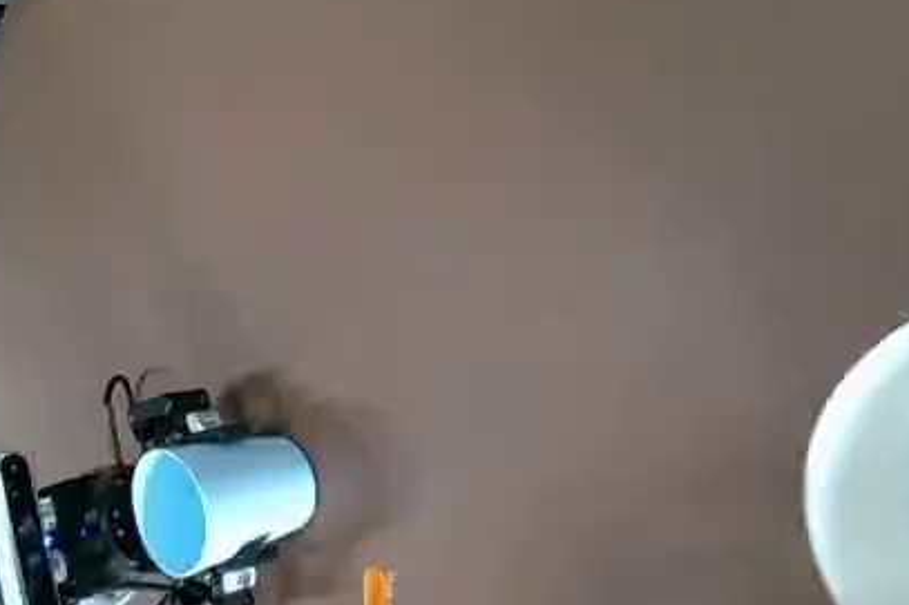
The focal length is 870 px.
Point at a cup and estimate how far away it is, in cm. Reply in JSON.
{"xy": [211, 498], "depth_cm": 44.8}
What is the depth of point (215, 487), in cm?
45.3
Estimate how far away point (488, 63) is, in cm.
35.9
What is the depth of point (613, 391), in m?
0.348
